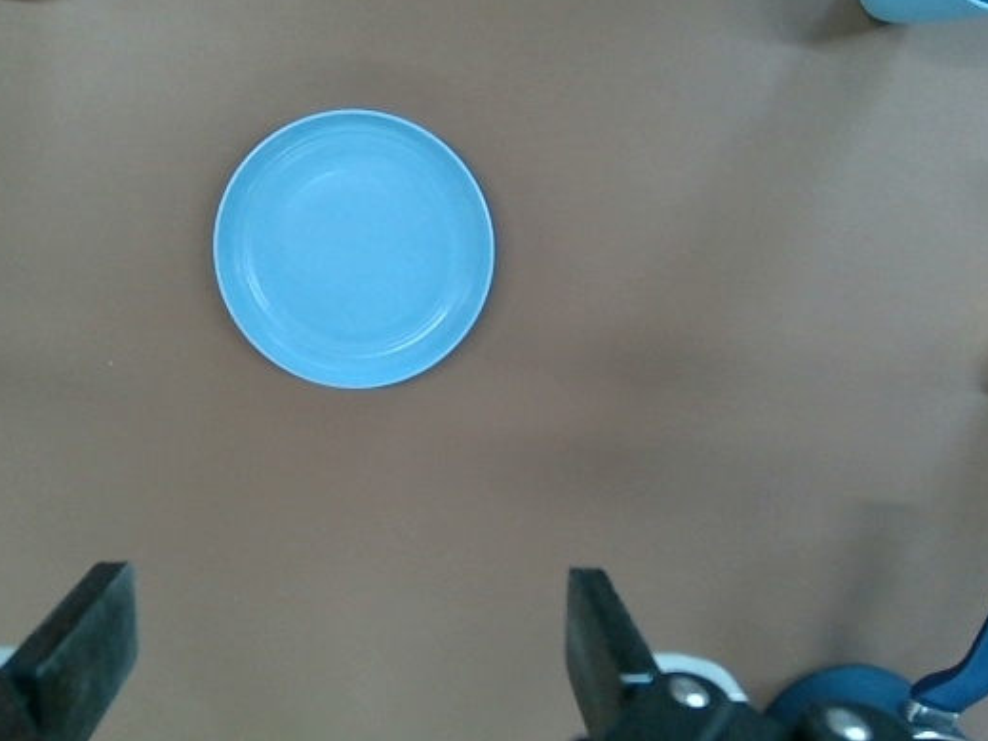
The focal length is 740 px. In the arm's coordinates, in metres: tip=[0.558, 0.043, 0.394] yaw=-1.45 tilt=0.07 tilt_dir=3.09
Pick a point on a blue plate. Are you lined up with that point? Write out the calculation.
Blue plate: at (353, 246)
Going straight down, the gripper lands at: (392, 299)
Gap right in the image ≈ -0.028 m
Gap up in the image ≈ 0.040 m
Image right, in the arm's axes = (cos(yaw), sin(yaw)) = (cos(-1.45), sin(-1.45)) = (0.121, -0.993)
Image up, in the arm's axes = (-sin(yaw), cos(yaw)) = (0.993, 0.121)
Move = gap right × image right + gap up × image up = -0.028 × (0.121, -0.993) + 0.040 × (0.993, 0.121) = (0.036, 0.033) m
Goal = tip + move = (0.558, 0.043) + (0.036, 0.033) = (0.594, 0.076) m
Length of the move = √(0.036² + 0.033²) = 0.049 m
Lined up (within 0.02 m)? 0.049 ≥ 0.02, so no
